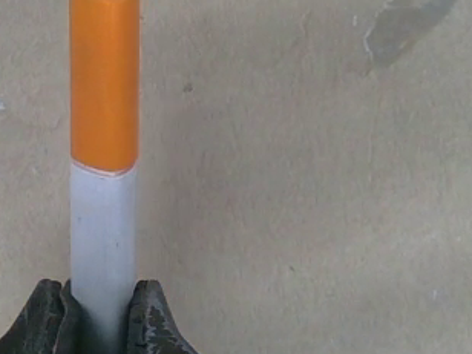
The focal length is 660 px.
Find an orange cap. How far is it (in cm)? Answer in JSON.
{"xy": [103, 39], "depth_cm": 11.2}
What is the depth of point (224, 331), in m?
0.179
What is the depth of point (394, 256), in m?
0.183
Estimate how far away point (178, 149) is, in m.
0.179
